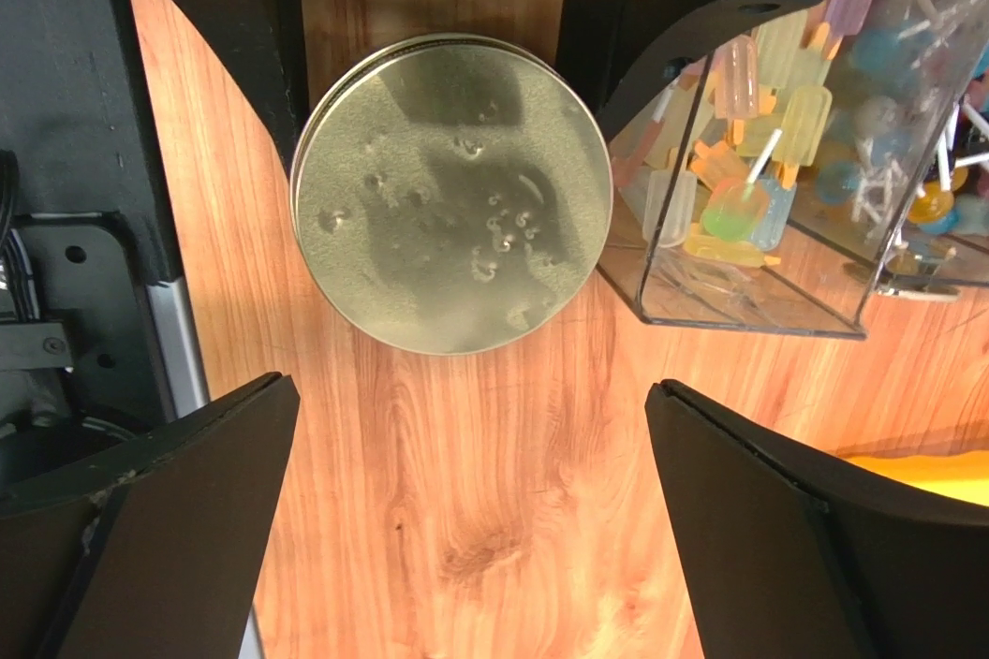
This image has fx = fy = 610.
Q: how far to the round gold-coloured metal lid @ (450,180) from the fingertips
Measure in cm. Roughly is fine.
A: The Euclidean distance from the gripper fingertips to the round gold-coloured metal lid @ (450,180) is 5 cm.
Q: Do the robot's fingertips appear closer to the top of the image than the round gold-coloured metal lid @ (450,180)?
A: No.
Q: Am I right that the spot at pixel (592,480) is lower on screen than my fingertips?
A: Yes.
